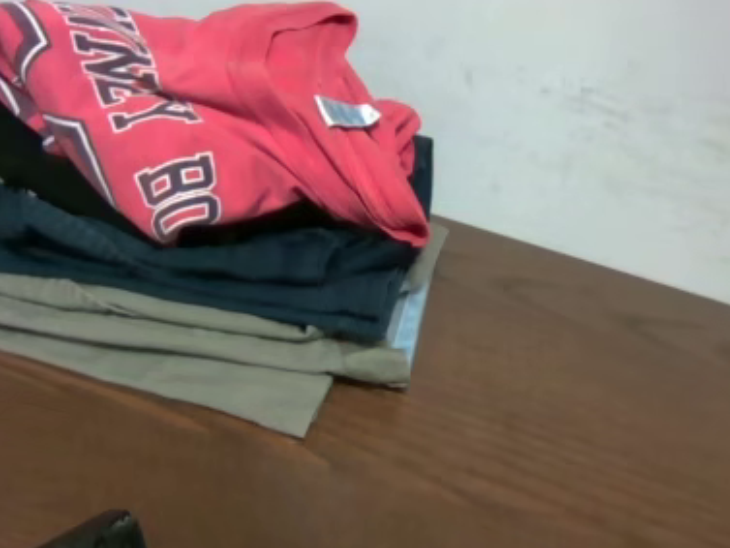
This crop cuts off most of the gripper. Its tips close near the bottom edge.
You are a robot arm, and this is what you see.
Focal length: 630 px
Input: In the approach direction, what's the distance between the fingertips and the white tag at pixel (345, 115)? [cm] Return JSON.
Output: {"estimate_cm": 32.5}
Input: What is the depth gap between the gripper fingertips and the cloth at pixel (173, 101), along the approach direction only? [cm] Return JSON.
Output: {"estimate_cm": 29.4}
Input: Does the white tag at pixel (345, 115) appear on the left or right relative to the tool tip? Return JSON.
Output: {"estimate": "left"}
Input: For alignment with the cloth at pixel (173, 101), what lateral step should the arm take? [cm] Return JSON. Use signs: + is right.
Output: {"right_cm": -15.2}
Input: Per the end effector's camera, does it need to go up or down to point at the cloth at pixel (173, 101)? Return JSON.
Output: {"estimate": "up"}
